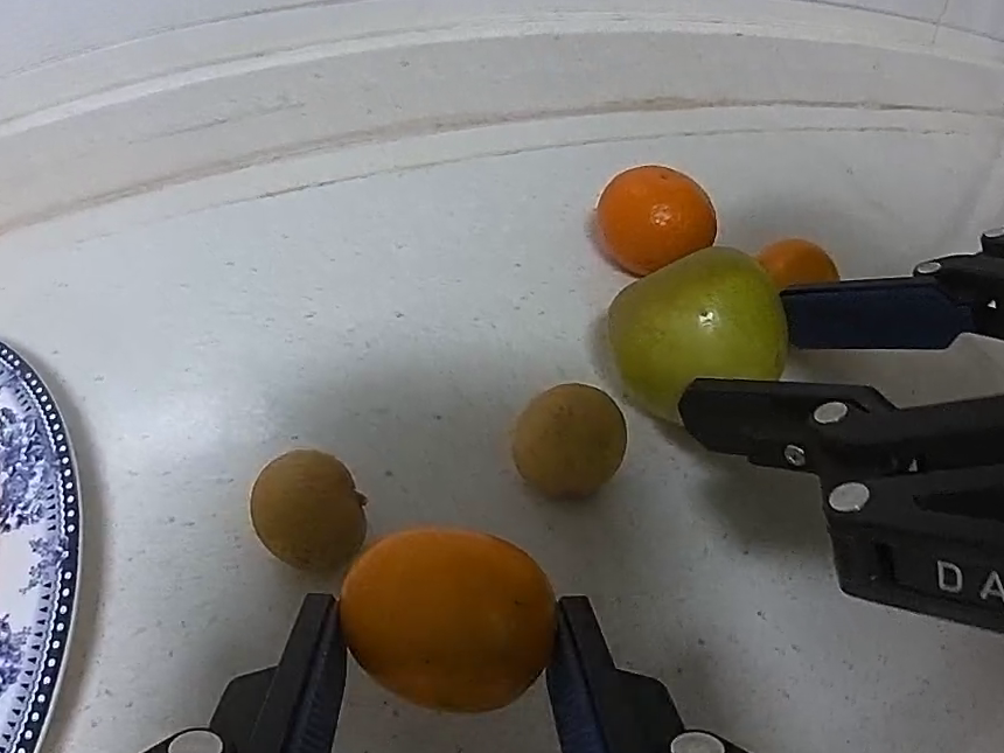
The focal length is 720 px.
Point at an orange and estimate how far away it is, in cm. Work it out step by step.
Position in the image: (450, 618)
Edges: (340, 607), (553, 631)
Size in pixels = √((553 - 340)² + (631 - 607)²) = 214 px
True size ≈ 3.3 cm
Depth = focal length × true size / size in pixels = 720 × 3.3 / 214 = 11.1 cm
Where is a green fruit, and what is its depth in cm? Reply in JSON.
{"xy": [702, 318], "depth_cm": 16.4}
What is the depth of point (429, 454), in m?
0.19
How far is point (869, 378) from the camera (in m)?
0.21
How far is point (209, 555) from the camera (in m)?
0.17
